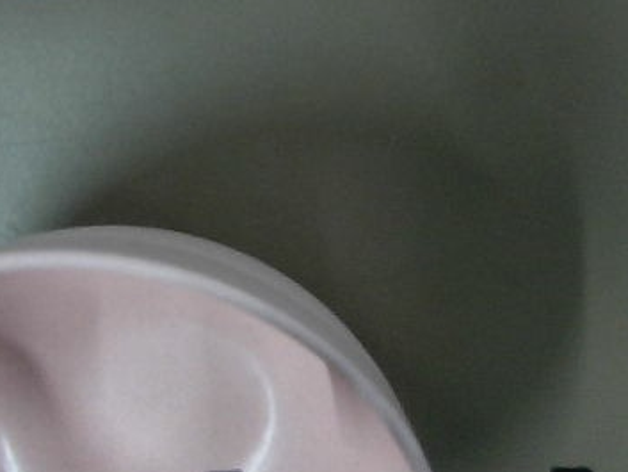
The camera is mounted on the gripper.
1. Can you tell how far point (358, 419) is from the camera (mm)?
Estimated at 169 mm.
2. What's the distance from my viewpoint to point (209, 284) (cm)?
It's 12.3 cm away.
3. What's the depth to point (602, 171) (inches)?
About 6.7 in from the camera.
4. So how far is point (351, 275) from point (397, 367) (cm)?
Just about 2.5 cm.
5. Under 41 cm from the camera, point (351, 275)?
Yes.
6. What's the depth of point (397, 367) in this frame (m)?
The depth is 0.188 m.
